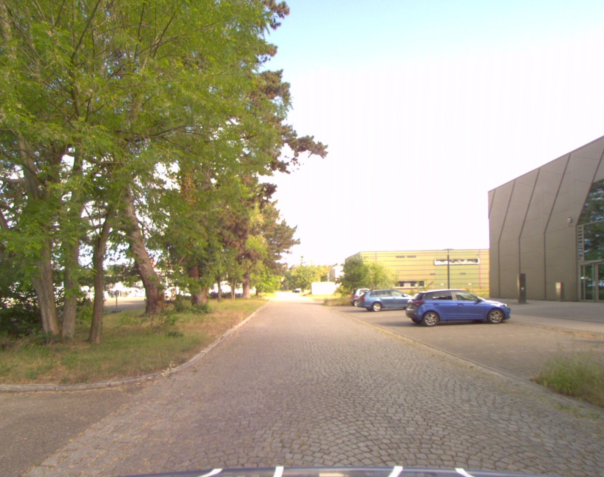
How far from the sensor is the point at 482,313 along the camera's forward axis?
14.2 metres

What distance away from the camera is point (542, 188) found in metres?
27.8

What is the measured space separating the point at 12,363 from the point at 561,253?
30318 millimetres

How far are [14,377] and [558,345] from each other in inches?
513

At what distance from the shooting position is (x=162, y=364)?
696 cm

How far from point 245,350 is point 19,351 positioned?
17.6ft

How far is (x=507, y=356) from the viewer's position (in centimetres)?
875

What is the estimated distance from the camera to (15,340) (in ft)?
28.0

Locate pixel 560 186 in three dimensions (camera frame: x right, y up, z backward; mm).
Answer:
(17461, 3337, -25893)

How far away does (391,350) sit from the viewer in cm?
942

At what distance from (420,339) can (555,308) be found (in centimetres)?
1332

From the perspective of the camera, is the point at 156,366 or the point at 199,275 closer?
the point at 156,366

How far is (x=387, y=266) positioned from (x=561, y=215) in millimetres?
48194

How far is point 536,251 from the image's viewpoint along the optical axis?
2777 centimetres

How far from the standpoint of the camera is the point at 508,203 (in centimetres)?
3156

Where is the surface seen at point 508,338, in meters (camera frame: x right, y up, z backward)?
(6.56, -3.24, -11.29)

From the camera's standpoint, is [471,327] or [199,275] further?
[199,275]

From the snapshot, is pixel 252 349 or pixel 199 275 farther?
pixel 199 275

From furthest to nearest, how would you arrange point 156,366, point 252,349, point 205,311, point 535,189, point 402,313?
1. point 535,189
2. point 402,313
3. point 205,311
4. point 252,349
5. point 156,366

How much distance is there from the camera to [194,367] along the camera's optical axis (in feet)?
24.1

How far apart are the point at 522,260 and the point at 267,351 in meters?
27.3

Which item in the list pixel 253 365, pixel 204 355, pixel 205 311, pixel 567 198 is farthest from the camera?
pixel 567 198

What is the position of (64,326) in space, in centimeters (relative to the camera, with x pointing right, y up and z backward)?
(-577, -212, -795)
